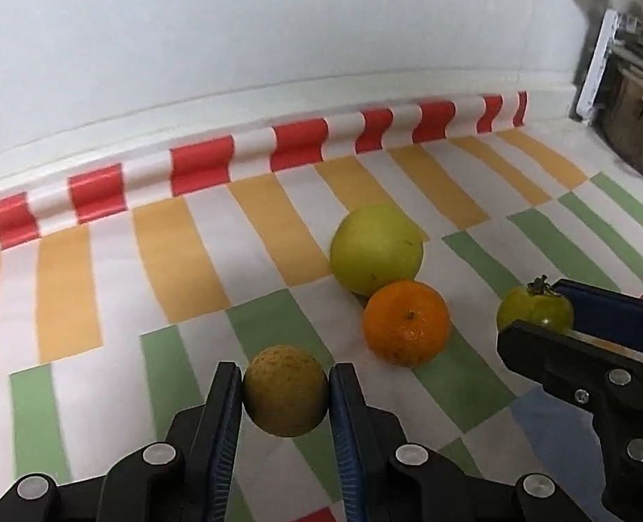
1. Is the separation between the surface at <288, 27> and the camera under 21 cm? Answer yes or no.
no
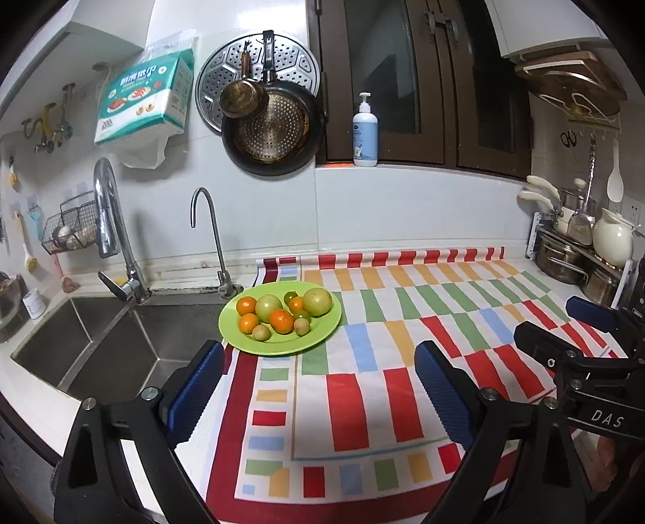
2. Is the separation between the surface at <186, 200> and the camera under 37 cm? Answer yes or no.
no
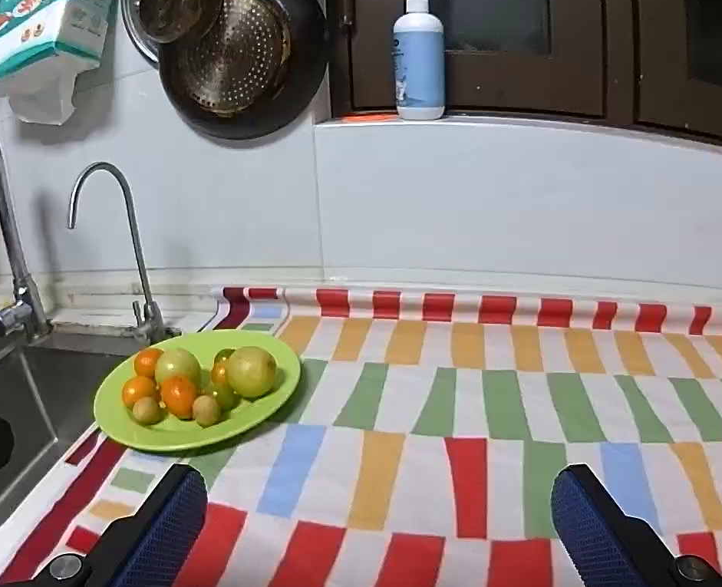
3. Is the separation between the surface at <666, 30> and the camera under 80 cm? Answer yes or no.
yes
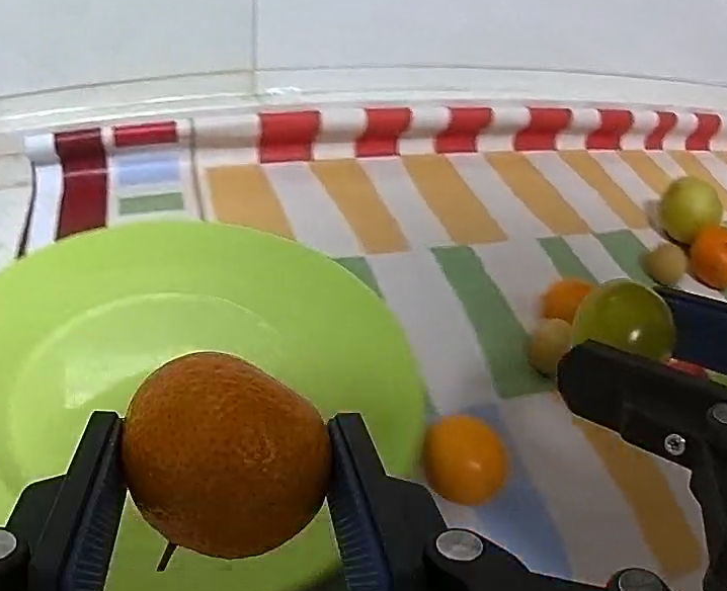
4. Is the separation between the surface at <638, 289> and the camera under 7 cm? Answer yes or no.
no
